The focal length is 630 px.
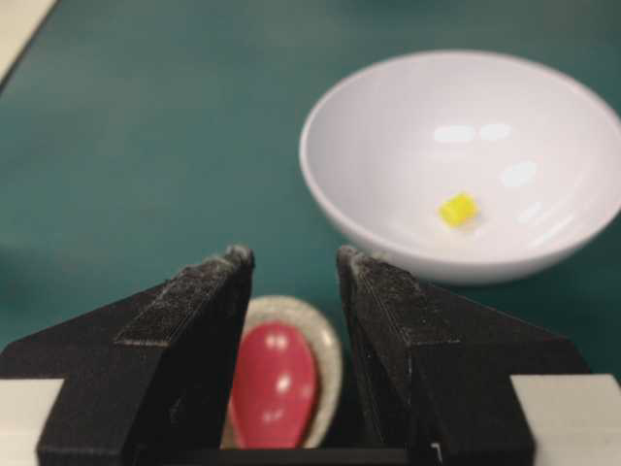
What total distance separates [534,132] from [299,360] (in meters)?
0.188

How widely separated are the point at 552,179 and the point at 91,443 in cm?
31.5

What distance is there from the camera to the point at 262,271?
34.4 centimetres

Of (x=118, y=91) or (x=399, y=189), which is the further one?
(x=118, y=91)

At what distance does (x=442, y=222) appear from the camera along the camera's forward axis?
34.7 cm

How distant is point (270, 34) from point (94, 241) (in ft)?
0.814

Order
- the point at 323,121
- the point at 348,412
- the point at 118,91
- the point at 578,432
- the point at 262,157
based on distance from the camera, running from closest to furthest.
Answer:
the point at 578,432
the point at 348,412
the point at 323,121
the point at 262,157
the point at 118,91

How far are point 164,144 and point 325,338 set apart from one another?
220mm

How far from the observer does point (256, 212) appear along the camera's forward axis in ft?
1.239

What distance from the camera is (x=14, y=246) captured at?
1.240 feet

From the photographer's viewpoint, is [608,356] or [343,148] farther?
[343,148]

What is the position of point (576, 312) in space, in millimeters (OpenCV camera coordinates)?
(133, 35, 311)

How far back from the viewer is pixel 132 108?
1.538 ft

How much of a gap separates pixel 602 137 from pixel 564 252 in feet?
0.285

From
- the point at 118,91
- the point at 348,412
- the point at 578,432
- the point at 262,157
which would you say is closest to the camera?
the point at 578,432

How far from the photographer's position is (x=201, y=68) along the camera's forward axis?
0.498 m

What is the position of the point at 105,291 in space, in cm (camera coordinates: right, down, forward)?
(-11.0, 2.7, 34.6)

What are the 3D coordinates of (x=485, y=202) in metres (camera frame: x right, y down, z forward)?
(0.100, -0.022, 0.354)

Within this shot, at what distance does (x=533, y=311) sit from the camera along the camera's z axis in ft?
1.026

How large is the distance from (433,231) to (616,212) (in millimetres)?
99

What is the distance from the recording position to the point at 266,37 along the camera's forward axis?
0.522 metres

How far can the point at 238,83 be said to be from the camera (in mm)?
478

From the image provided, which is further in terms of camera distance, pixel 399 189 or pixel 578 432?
pixel 399 189
